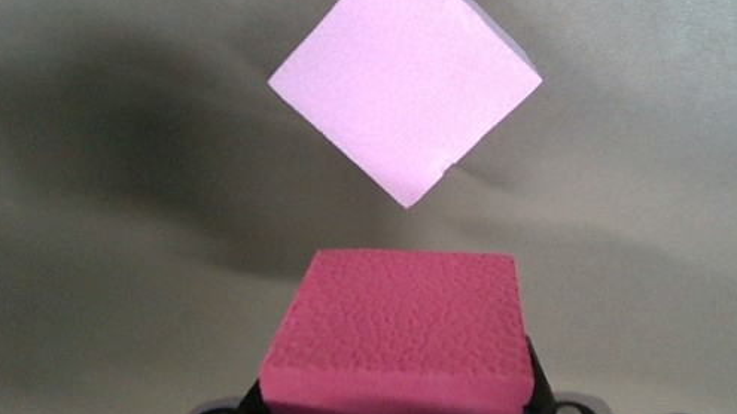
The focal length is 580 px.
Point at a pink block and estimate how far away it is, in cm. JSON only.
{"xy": [405, 73], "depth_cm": 17.2}
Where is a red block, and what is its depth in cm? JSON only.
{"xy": [396, 347], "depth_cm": 12.9}
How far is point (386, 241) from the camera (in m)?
0.258
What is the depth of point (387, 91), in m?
0.174
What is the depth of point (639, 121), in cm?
23.4
